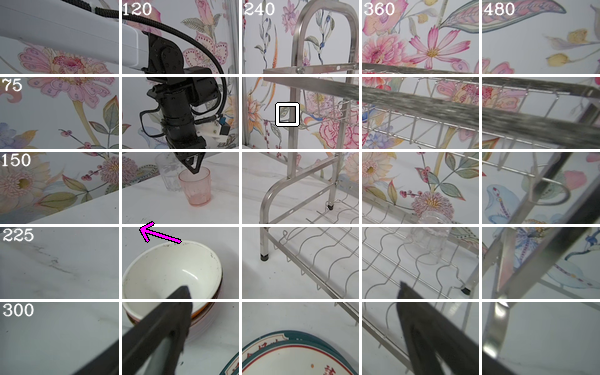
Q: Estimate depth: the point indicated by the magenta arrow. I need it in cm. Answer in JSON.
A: {"value_cm": 48}
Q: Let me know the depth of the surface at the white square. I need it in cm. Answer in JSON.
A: {"value_cm": 75}
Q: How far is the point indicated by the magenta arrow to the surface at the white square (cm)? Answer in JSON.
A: {"value_cm": 54}
